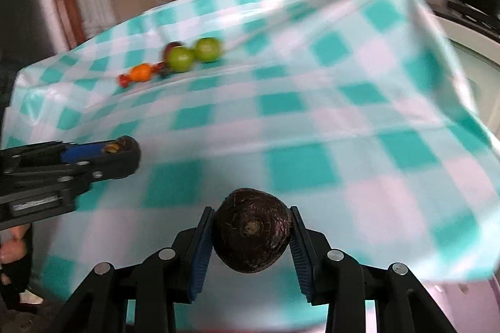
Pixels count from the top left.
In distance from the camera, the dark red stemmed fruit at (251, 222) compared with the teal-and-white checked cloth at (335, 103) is closer.
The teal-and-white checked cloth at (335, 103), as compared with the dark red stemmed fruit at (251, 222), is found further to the right in the image.
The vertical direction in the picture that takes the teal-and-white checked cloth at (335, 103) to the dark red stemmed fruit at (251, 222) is down.
